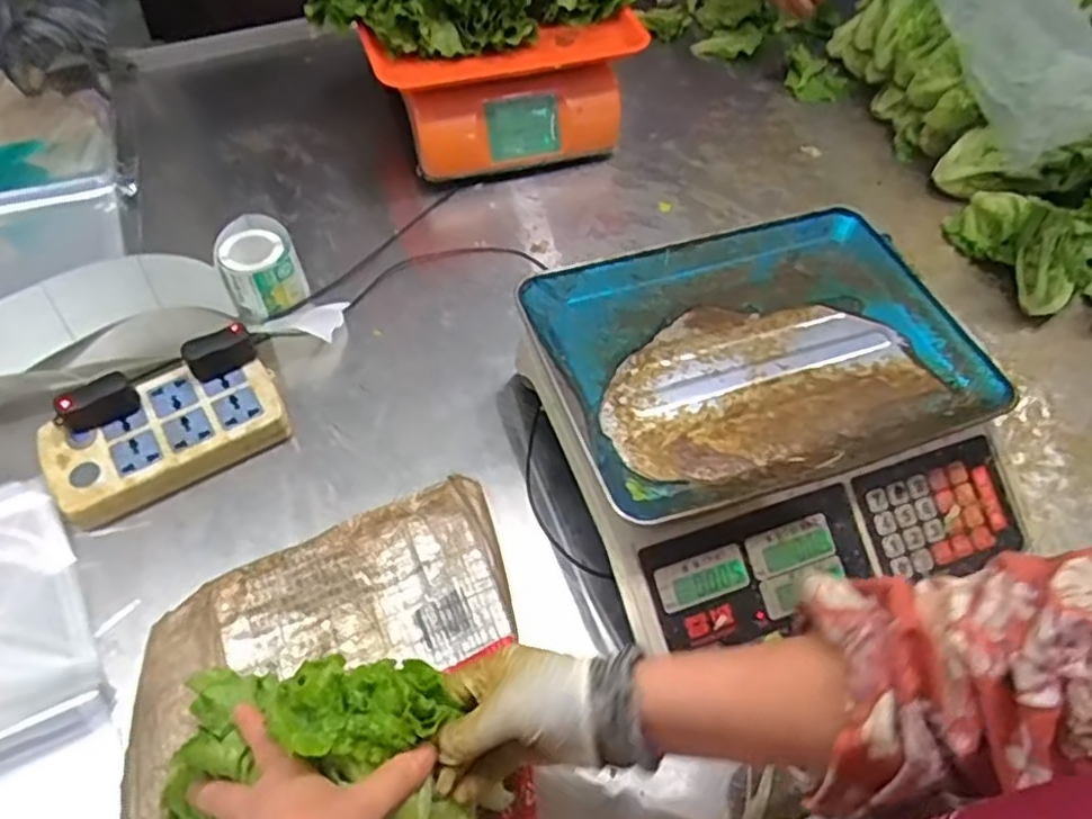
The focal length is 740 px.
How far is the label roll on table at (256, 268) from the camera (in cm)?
70.9
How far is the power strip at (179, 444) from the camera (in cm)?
61.8
